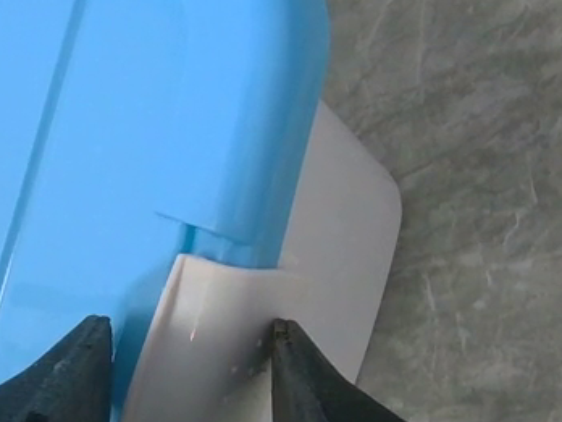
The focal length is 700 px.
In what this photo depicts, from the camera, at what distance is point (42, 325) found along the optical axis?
16.5cm

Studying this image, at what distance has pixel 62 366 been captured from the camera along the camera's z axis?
0.108 m

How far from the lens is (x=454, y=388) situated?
0.959ft

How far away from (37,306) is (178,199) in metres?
0.051

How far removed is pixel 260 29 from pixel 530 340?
19.5 centimetres

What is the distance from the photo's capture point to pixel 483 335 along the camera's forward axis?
29.1 cm

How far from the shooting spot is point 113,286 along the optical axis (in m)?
0.158

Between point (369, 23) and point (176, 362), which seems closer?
point (176, 362)

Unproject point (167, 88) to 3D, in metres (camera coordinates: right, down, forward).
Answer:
(-0.026, -0.028, 0.161)

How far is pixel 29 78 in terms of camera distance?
0.178m

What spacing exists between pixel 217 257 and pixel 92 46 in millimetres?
66

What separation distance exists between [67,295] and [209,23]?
7.1cm

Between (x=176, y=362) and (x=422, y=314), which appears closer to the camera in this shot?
(x=176, y=362)

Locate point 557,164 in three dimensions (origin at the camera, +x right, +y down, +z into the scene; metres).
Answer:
(0.110, -0.018, 0.291)

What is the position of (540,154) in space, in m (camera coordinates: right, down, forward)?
(0.104, -0.022, 0.295)

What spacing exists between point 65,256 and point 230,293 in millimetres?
49

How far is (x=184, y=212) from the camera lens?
143 mm

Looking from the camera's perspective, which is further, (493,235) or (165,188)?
(493,235)

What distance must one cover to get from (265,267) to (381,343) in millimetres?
173

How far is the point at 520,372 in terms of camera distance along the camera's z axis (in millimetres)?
283

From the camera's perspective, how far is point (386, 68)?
32.8 centimetres

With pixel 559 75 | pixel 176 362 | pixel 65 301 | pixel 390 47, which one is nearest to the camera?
pixel 176 362

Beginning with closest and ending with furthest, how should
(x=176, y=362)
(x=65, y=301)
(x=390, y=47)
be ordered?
(x=176, y=362) → (x=65, y=301) → (x=390, y=47)
